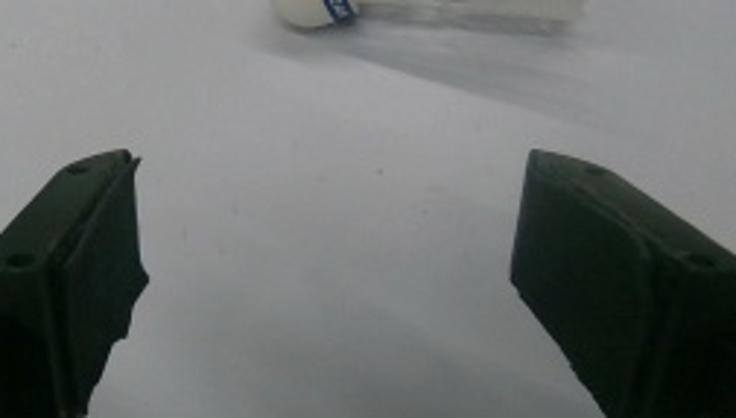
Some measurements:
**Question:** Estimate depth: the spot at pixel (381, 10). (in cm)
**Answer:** 18.6cm

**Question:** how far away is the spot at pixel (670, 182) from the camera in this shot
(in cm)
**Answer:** 14.7cm

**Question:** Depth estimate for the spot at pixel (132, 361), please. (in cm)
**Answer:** 12.8cm

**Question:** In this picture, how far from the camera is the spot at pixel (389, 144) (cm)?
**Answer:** 15.7cm

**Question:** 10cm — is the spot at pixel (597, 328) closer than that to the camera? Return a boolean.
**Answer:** true

